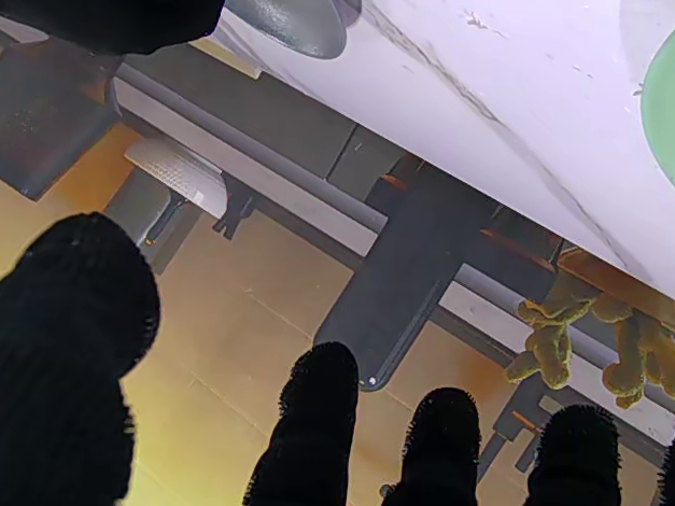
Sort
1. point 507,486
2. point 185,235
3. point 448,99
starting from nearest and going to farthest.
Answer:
point 448,99 < point 507,486 < point 185,235

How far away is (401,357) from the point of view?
55.1 centimetres

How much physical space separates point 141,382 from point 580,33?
0.564m

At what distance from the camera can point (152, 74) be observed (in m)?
0.758

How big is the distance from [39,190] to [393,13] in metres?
0.576

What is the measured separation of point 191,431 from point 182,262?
0.603ft

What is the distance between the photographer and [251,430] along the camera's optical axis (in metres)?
0.593

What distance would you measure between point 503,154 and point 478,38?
12.9 centimetres

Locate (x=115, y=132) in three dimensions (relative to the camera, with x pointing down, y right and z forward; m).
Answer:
(-0.140, -0.260, 0.752)

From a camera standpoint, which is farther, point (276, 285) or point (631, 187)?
point (276, 285)

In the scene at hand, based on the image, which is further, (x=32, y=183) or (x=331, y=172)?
(x=32, y=183)

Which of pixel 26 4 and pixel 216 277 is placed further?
pixel 216 277

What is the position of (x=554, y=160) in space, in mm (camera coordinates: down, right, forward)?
(-58, 137, 364)

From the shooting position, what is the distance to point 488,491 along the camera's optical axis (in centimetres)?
49.1

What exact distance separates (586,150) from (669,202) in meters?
0.054

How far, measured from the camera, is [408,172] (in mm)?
589

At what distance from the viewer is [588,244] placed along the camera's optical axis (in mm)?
460

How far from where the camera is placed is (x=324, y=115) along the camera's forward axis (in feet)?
2.122

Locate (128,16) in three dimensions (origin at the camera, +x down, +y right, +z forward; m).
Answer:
(-0.131, -0.115, 0.360)

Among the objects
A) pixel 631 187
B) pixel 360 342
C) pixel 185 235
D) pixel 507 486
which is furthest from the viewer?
pixel 185 235

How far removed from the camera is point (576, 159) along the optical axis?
340mm

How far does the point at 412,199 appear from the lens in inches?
22.91

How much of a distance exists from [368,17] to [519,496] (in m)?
0.393
